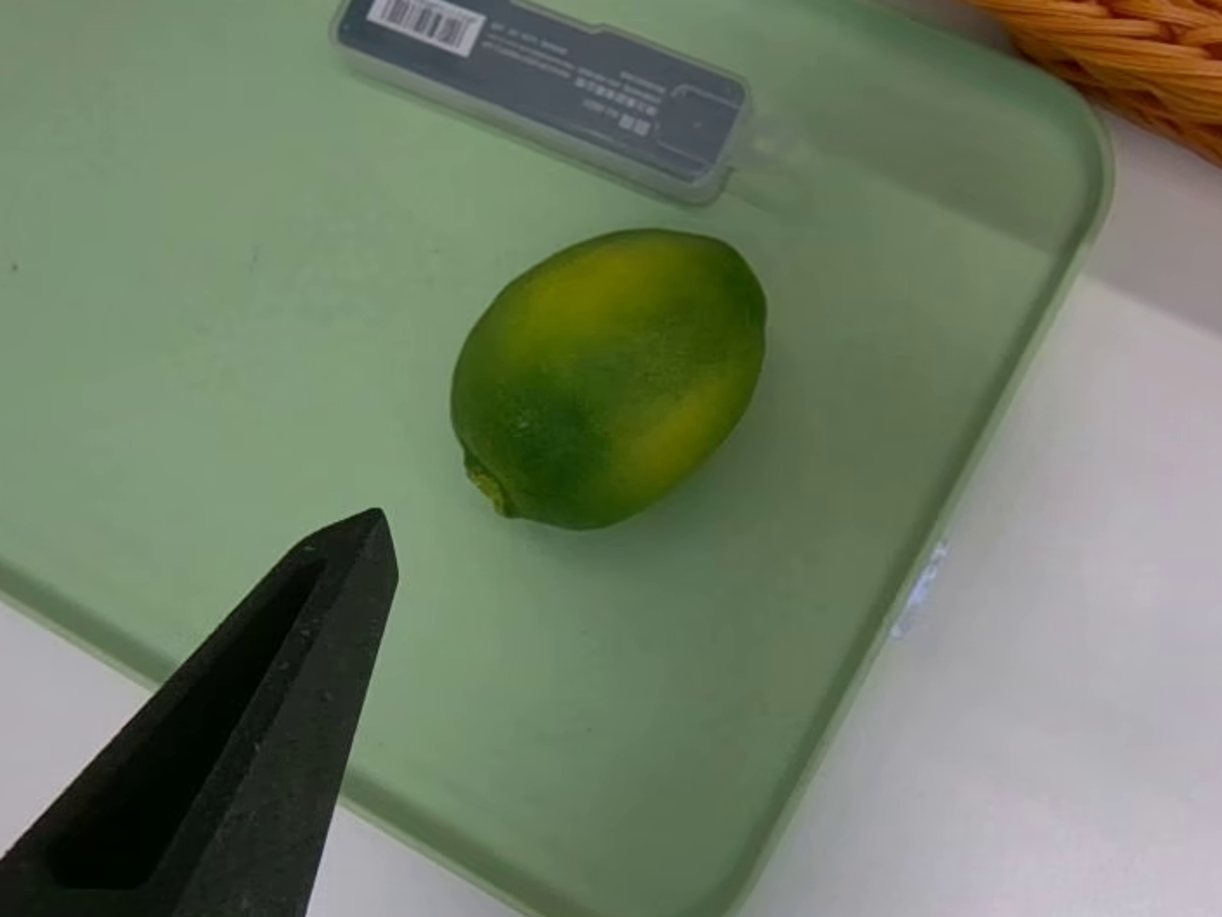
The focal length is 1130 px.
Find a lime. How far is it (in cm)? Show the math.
Pixel: (612, 352)
Edge pixels: (467, 469), (755, 276)
Apparent span = sqrt((755 - 467)^2 + (469 - 276)^2) = 347 px
True span ≈ 8.7 cm
Distance = focal length * true span / apparent span = 1130 * 8.7 / 347 = 28.3 cm
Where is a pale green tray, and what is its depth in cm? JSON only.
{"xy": [103, 262], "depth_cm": 34.5}
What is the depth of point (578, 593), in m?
0.317
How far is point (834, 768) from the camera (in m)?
0.305
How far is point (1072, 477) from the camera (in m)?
0.310
